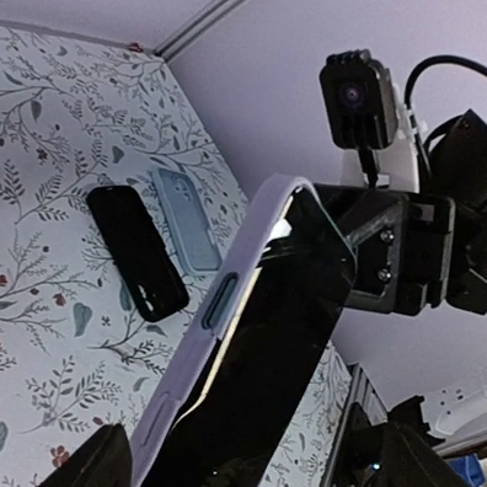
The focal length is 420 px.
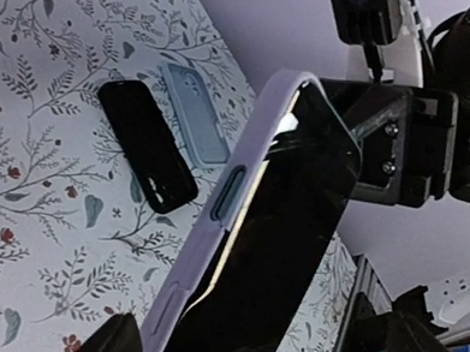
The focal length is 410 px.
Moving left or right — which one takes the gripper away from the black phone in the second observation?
right

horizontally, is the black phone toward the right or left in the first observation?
left

